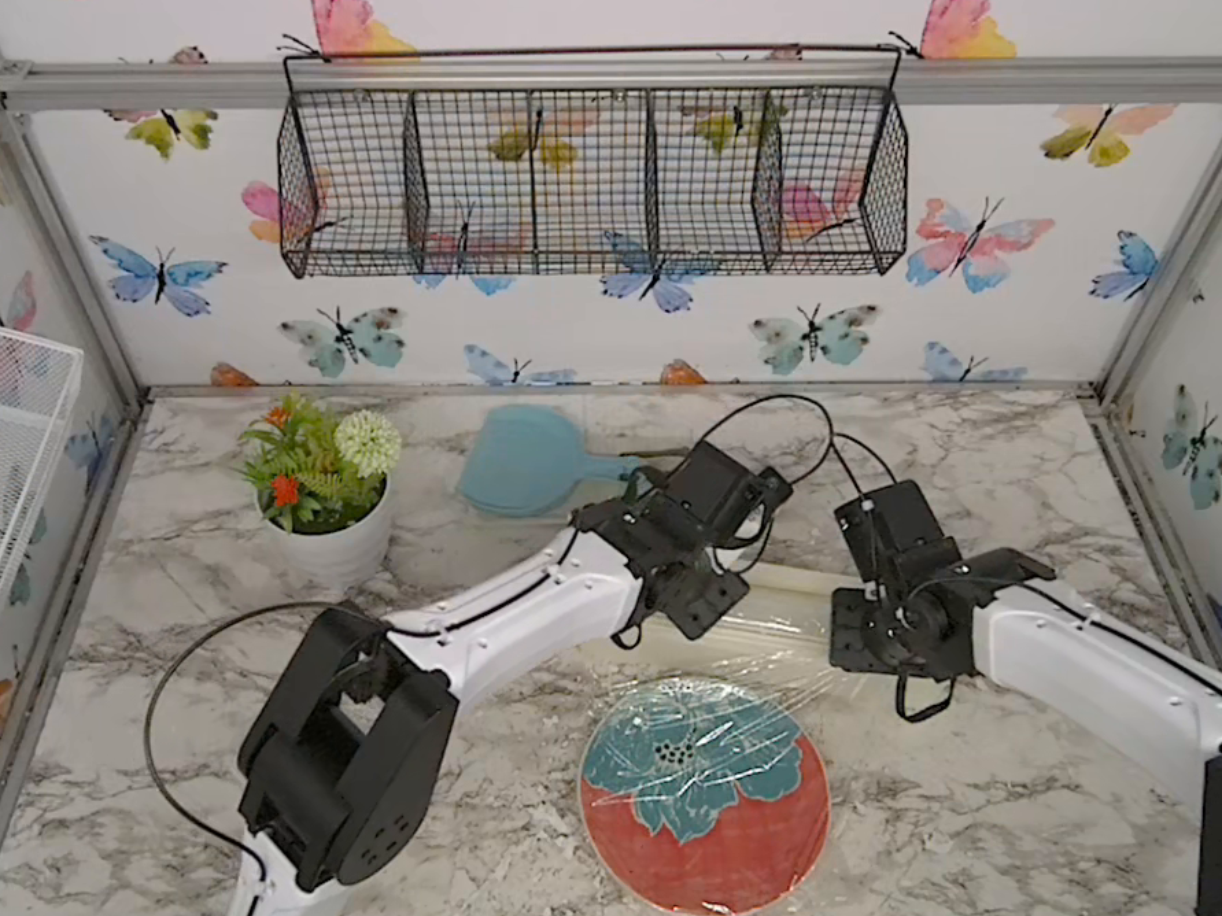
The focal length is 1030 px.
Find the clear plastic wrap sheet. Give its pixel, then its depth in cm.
(700, 798), 90.3 cm
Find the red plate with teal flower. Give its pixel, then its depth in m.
(701, 801), 0.903 m
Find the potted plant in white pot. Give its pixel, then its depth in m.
(320, 479), 0.941 m
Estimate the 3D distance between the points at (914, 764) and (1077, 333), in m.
0.586
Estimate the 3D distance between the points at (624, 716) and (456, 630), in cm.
40.5
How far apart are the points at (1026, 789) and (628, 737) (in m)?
0.357
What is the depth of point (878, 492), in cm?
73.3
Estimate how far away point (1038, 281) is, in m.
1.161
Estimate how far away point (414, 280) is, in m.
1.157
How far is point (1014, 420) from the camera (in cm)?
120.6
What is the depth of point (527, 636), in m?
0.601
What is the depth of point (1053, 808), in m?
0.916
